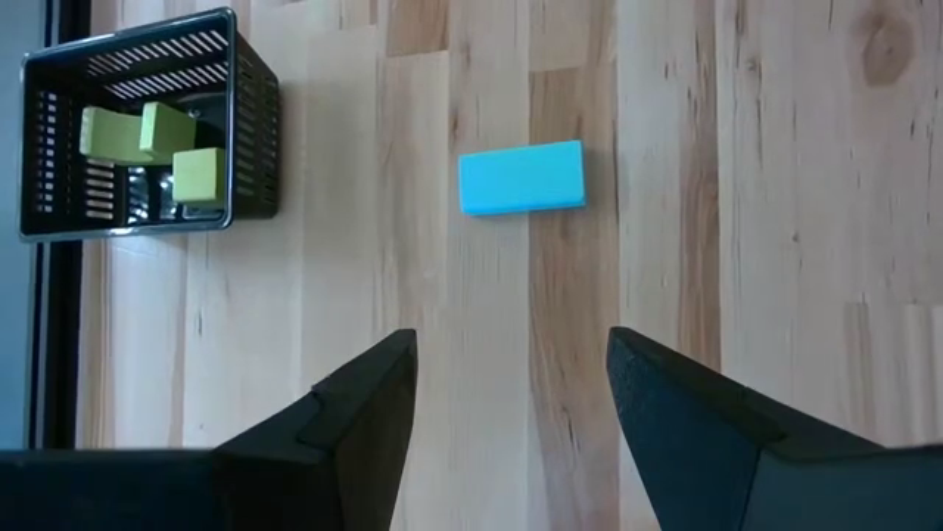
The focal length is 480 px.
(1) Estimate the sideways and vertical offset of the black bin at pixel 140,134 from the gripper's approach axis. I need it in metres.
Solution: left 0.223 metres / up 0.034 metres
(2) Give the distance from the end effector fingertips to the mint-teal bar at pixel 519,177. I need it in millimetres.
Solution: 136 millimetres
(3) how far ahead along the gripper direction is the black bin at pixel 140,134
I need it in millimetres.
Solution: 214 millimetres
